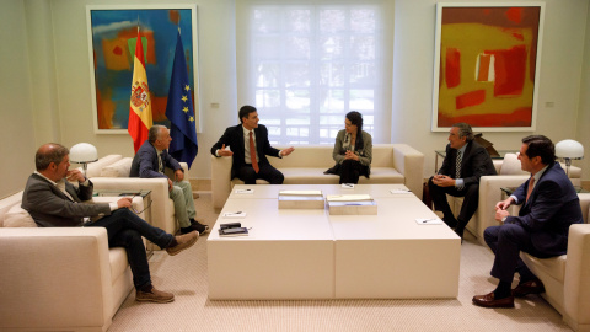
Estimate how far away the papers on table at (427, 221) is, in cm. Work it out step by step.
Opposite edges: (415, 221), (442, 221)
Real size ≈ 20.9 cm
Apparent size = 442 - 415 = 27 px
Focal length ≈ 550 px
Depth = focal length × real size / apparent size = 550 × 20.9 / 27 = 425.7 cm
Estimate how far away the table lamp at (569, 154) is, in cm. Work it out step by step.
Opposite edges: (568, 139), (568, 176)
Real size ≈ 32.3 cm
Apparent size = 176 - 139 = 37 px
Depth = focal length × real size / apparent size = 550 × 32.3 / 37 = 480.1 cm
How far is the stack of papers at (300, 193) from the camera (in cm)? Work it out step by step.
Opposite edges: (278, 193), (322, 193)
Real size ≈ 39.5 cm
Apparent size = 322 - 278 = 44 px
Depth = focal length × real size / apparent size = 550 × 39.5 / 44 = 493.8 cm
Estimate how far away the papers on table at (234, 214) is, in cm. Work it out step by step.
Opposite edges: (223, 215), (245, 214)
Real size ≈ 18.5 cm
Apparent size = √((245 - 223)² + (215 - 214)²) = 22 px
Depth = focal length × real size / apparent size = 550 × 18.5 / 22 = 462.5 cm
